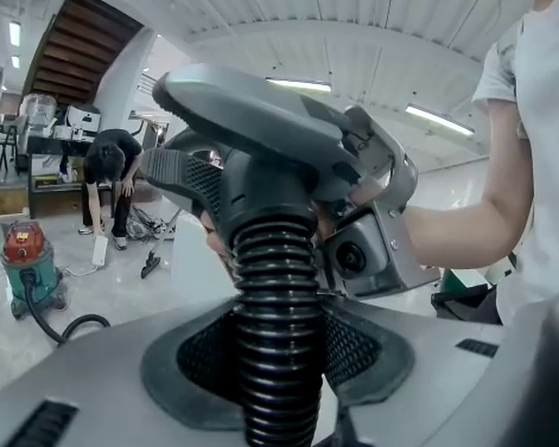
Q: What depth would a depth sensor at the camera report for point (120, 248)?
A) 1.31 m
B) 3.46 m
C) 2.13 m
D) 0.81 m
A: A
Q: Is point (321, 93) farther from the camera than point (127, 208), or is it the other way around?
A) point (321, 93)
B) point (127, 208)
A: A
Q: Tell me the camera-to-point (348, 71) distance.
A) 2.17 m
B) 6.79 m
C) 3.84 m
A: A
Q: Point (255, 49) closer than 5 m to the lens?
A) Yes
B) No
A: A
